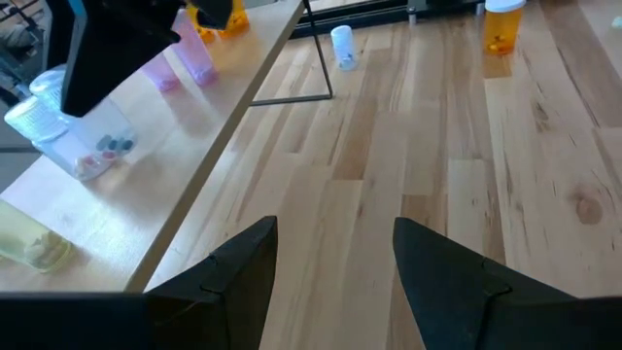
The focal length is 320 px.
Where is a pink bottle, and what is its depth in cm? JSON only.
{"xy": [190, 50], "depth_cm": 27.6}
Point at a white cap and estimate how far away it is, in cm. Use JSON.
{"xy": [31, 118], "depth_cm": 20.5}
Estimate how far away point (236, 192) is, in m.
0.398
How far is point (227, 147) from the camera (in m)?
0.468
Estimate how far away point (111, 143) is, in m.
0.221
